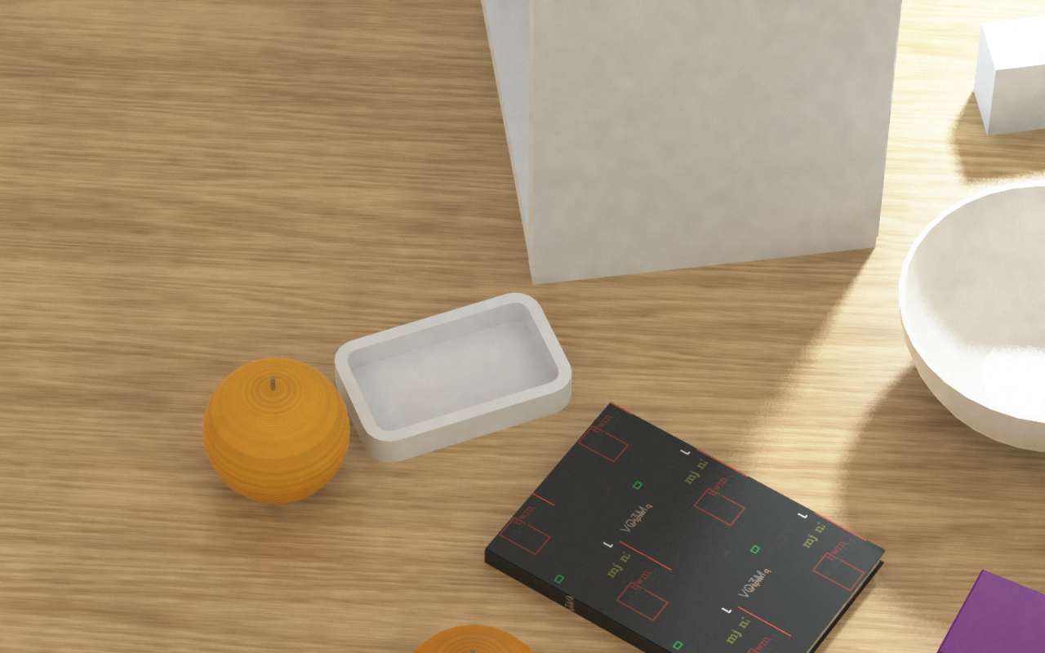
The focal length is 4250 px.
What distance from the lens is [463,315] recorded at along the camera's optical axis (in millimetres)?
2418

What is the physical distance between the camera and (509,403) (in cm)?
237.8

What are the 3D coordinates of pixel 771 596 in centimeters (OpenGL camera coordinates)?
(13.5, -14.6, -230.4)

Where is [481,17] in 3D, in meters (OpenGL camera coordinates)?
(-0.025, 0.188, -2.589)

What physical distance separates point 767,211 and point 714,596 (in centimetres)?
25.2

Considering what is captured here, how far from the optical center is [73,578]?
2327 mm

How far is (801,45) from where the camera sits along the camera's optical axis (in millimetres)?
2329

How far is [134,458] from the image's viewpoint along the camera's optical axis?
2.378 meters

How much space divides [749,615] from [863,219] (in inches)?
10.98

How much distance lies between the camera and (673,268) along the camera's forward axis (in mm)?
2464

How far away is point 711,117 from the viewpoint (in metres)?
2.366

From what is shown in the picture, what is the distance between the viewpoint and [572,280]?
2459 millimetres

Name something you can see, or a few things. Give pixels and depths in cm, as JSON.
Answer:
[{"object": "tray", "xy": [452, 377], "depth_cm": 241.1}]

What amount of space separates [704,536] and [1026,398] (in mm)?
211

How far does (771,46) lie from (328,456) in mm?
330
